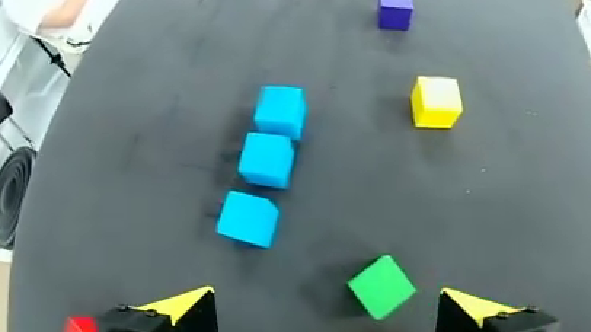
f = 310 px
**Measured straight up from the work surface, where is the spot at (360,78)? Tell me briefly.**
It's 0.0 centimetres up.

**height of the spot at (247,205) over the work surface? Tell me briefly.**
Its height is 2.9 centimetres.

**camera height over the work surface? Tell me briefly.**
It's 21.8 centimetres up.

